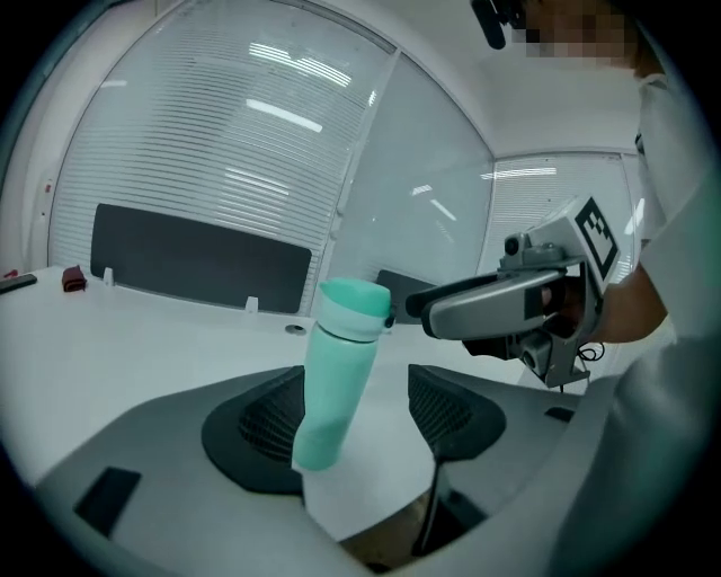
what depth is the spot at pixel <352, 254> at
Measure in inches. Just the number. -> 27.0
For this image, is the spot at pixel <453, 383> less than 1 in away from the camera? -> no
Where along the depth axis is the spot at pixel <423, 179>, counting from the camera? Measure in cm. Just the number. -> 78.2
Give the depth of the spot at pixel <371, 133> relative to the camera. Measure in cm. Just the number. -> 59.9
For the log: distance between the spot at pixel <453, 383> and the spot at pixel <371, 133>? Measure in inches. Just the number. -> 35.2
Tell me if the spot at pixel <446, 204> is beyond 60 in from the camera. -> no
